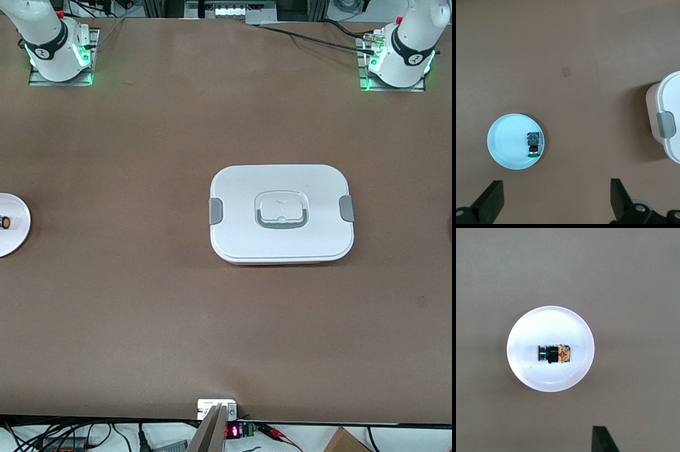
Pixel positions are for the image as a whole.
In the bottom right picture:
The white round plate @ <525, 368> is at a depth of 59 cm.
